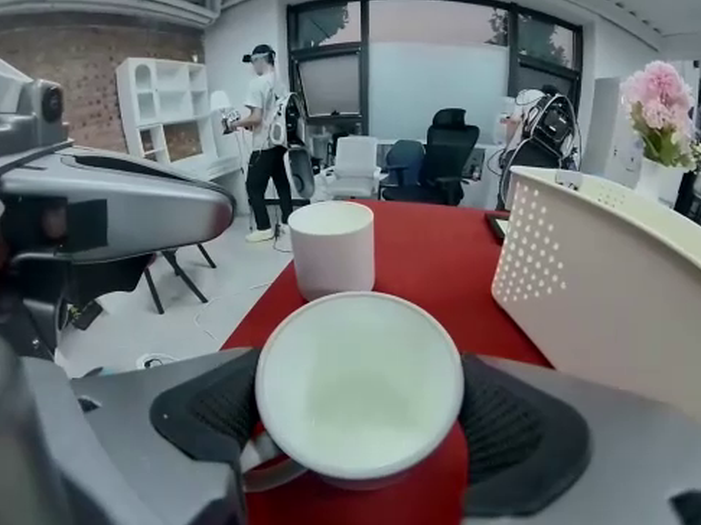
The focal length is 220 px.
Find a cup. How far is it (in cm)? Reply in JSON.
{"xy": [329, 234], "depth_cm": 17.2}
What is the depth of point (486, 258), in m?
0.299
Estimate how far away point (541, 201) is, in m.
0.144
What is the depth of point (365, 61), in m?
2.040
